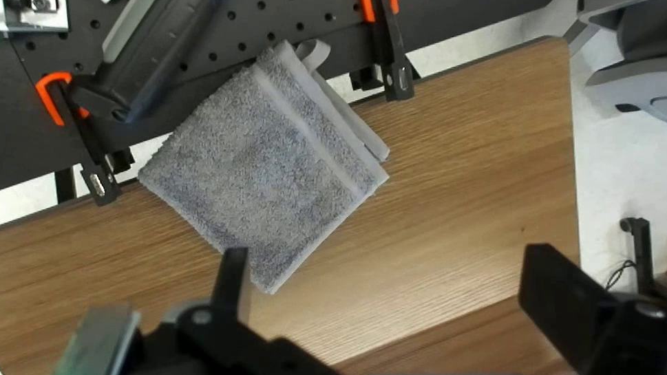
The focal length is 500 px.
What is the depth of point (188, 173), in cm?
45.3
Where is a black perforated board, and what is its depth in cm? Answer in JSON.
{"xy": [310, 5], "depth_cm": 42.1}
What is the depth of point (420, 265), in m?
0.556
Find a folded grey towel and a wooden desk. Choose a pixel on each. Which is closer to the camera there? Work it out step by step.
Folded grey towel: at (265, 166), depth ≈ 46.4 cm
Wooden desk: at (475, 146), depth ≈ 51.2 cm
Comparison: 46.4 < 51.2
Answer: folded grey towel
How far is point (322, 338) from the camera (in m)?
0.566
